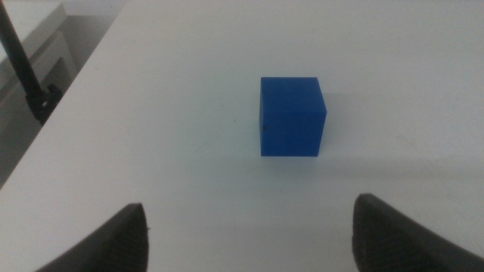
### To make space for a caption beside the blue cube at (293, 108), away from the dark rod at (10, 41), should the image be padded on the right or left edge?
Right.

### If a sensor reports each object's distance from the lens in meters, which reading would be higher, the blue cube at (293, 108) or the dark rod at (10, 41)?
The dark rod.

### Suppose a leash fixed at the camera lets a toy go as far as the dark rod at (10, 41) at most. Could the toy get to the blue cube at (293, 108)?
Yes.

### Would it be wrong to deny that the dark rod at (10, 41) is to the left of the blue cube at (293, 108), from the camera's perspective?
Yes.

